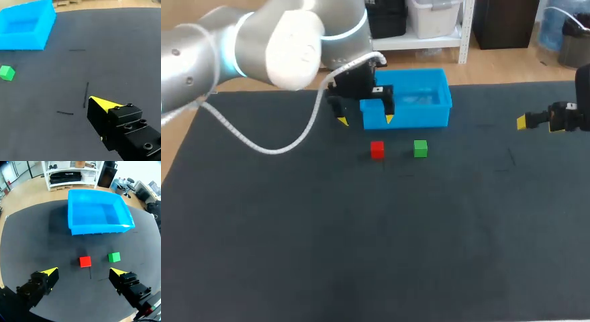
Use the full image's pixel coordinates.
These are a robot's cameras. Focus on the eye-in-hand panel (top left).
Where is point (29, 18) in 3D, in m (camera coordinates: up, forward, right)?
(0.231, 0.440, -0.185)

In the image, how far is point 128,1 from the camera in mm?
1522

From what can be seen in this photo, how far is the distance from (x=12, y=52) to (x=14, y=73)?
0.298 ft

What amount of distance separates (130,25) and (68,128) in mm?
311

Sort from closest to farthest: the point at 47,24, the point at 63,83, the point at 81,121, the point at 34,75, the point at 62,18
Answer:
the point at 81,121 → the point at 63,83 → the point at 34,75 → the point at 47,24 → the point at 62,18

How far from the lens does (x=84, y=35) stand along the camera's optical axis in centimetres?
36.7

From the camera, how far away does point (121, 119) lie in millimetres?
79

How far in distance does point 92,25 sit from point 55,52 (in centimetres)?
14.0

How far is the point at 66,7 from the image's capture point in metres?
1.688

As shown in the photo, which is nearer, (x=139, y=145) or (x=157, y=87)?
(x=139, y=145)

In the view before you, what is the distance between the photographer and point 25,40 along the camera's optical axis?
332mm

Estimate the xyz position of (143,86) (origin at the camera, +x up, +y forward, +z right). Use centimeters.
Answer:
(-1.8, 26.9, 13.7)

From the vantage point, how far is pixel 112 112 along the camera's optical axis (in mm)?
86

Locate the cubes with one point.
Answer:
(5, 73)

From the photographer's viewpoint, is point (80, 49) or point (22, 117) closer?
point (22, 117)

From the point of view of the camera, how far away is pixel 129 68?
29.6 centimetres

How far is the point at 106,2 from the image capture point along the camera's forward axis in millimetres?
1585

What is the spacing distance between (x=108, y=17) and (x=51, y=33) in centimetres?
19.1
